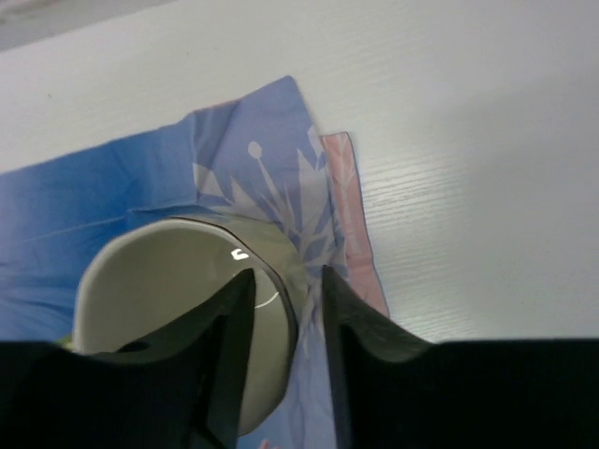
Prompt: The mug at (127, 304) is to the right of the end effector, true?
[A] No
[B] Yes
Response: A

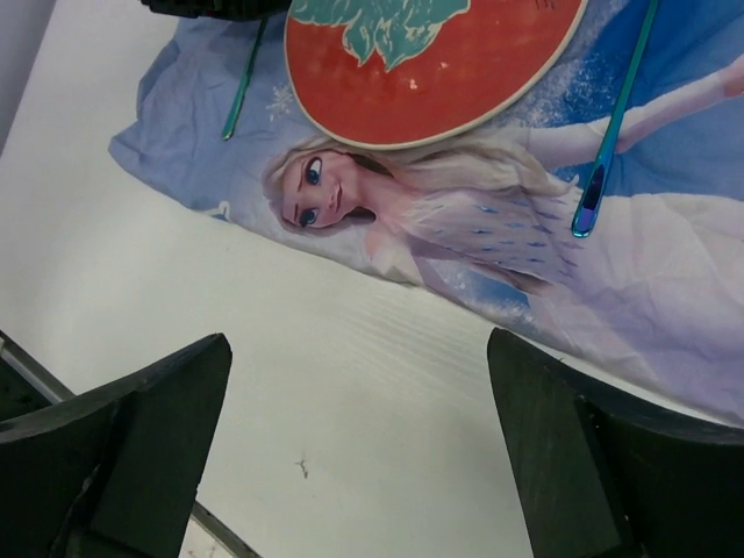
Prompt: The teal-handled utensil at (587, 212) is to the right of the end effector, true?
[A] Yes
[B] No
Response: A

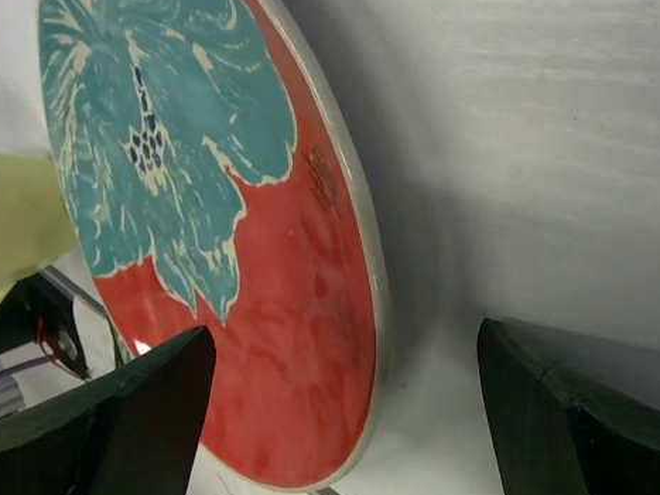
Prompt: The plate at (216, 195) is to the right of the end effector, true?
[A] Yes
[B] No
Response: B

